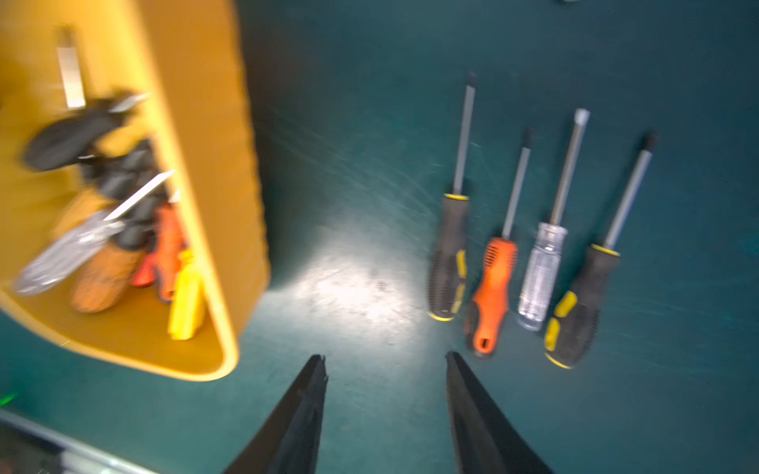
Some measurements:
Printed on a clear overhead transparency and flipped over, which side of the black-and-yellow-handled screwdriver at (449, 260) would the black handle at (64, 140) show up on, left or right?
right
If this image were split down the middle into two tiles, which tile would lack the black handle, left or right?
right
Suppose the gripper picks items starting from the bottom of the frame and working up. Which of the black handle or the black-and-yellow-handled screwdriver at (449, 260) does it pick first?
the black-and-yellow-handled screwdriver
